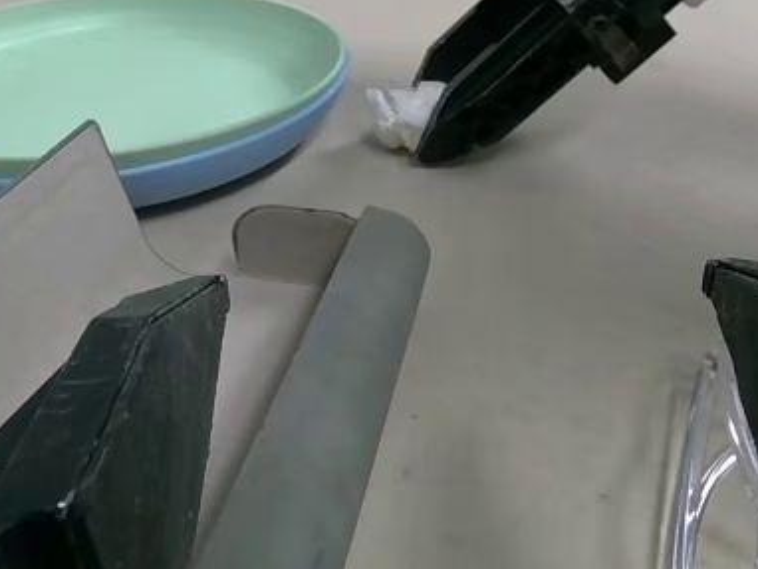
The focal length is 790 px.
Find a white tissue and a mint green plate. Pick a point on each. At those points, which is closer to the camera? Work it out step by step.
White tissue: at (399, 110), depth ≈ 29.7 cm
Mint green plate: at (179, 70), depth ≈ 36.5 cm
Comparison: 29.7 < 36.5
Answer: white tissue
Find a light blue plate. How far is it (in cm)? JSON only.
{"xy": [175, 179], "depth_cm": 25.6}
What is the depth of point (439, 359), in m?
0.208
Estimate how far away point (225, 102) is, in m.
0.339
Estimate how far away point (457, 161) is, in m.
0.299
